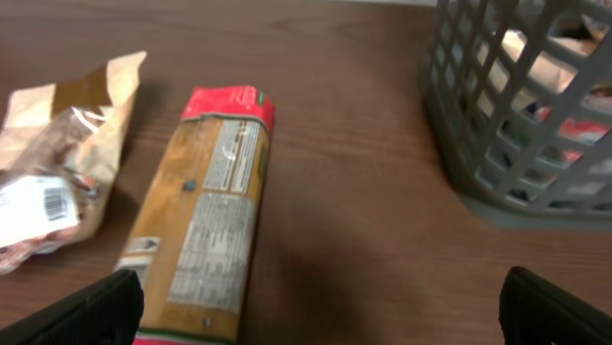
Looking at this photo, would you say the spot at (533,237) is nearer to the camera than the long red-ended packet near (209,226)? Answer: no
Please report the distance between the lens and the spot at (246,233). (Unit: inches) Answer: 9.5 inches
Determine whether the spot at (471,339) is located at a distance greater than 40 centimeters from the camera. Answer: no
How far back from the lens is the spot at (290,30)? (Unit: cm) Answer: 48.8 centimeters
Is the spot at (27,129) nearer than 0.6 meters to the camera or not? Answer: yes
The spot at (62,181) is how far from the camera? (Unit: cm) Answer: 22.9 centimeters
